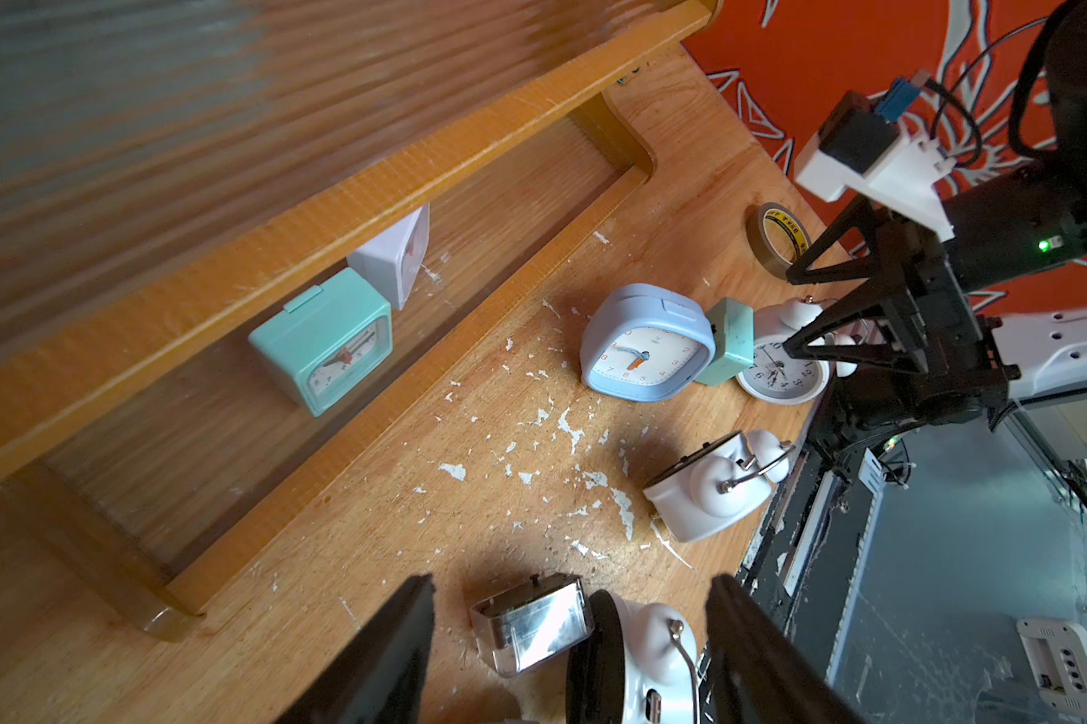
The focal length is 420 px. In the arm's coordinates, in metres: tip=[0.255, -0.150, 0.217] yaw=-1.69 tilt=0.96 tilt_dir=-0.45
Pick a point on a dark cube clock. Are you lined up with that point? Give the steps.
Dark cube clock: at (528, 624)
Going straight down, the gripper lands at: (432, 568)
Gap right in the picture ≈ 0.045 m
Gap up in the picture ≈ -0.025 m
Picture right, in the arm's axes = (cos(yaw), sin(yaw)) = (cos(-1.69), sin(-1.69)) = (-0.119, -0.993)
Picture up, in the arm's axes = (-sin(yaw), cos(yaw)) = (0.993, -0.119)
Move = gap right × picture right + gap up × picture up = 0.045 × (-0.119, -0.993) + (-0.025) × (0.993, -0.119) = (-0.030, -0.042) m
New position = tip + move = (0.255, -0.150) + (-0.030, -0.042) = (0.225, -0.192) m
Length of the move = √((-0.030)² + (-0.042)²) = 0.052 m
Lined up (within 0.02 m)? 0.052 ≥ 0.02, so no
